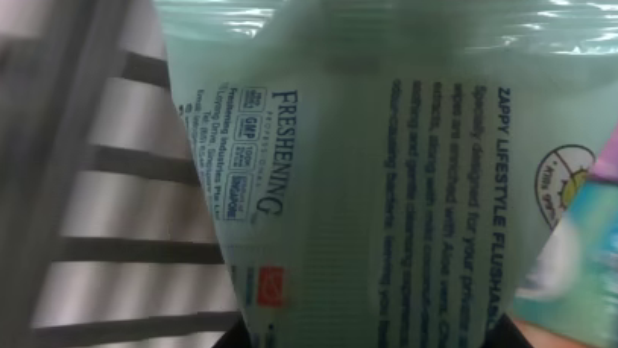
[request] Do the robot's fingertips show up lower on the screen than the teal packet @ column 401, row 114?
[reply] Yes.
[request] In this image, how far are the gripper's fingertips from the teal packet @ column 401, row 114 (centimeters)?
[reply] 4.8 centimeters.
